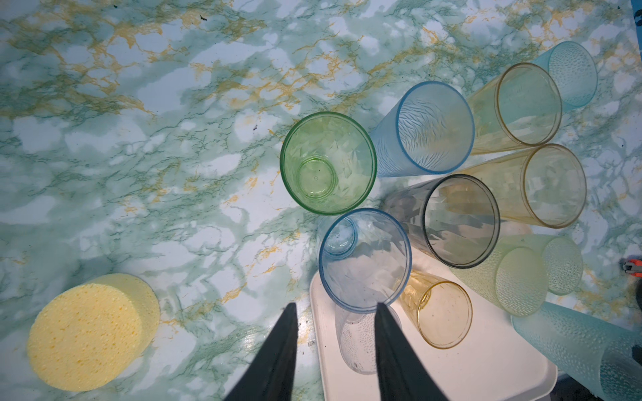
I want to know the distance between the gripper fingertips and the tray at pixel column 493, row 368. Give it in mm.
432 mm
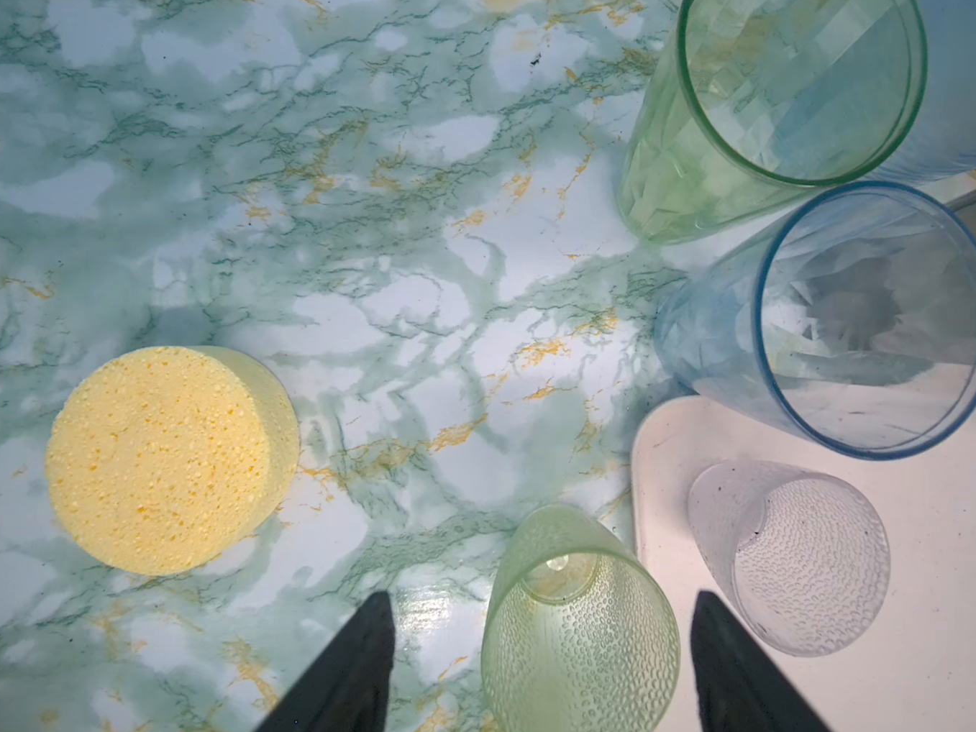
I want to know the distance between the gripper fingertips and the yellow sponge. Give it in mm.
226 mm
